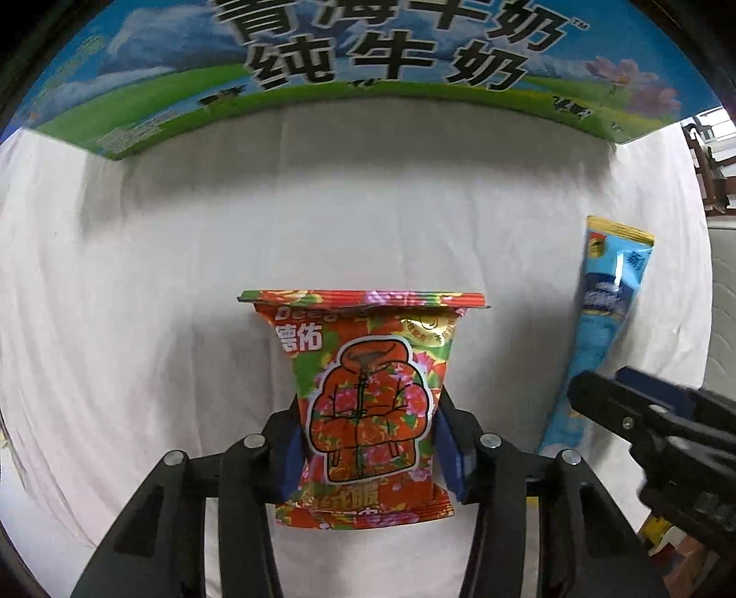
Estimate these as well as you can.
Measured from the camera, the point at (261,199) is 0.11 m away.
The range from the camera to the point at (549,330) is 0.12 m.
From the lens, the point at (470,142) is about 0.11 m away.
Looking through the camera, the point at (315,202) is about 0.11 m away.
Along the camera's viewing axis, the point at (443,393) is 0.10 m out.
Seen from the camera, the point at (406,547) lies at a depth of 0.11 m.
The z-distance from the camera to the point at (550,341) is 0.12 m.
